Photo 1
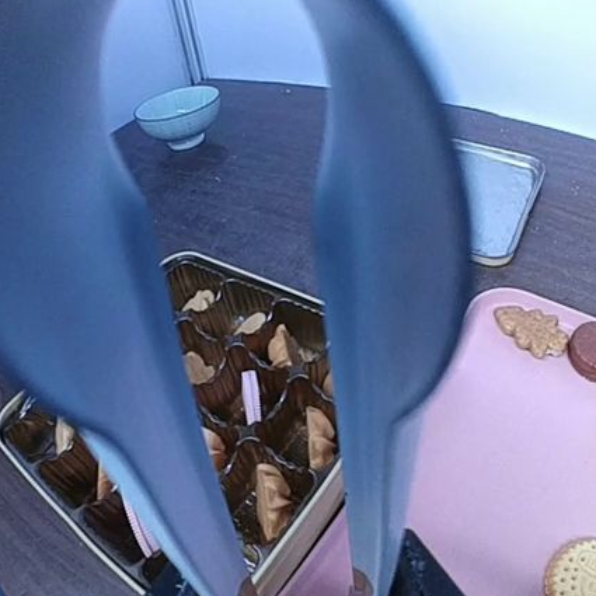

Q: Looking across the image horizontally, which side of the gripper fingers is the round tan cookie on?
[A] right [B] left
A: [A] right
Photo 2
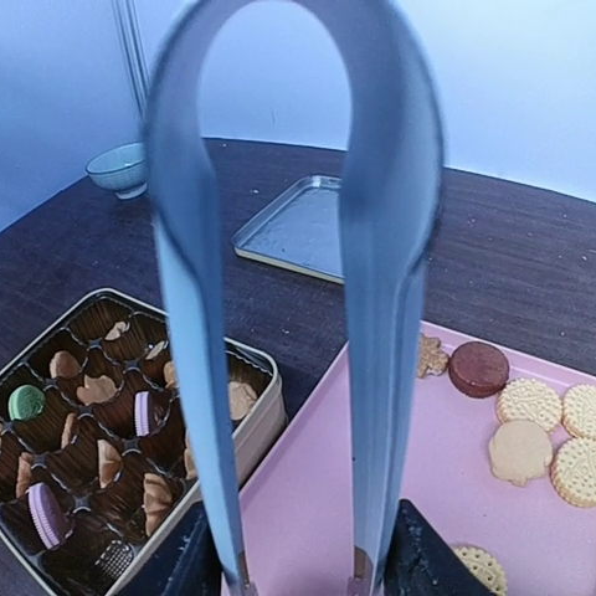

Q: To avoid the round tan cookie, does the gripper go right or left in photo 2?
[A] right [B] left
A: [B] left
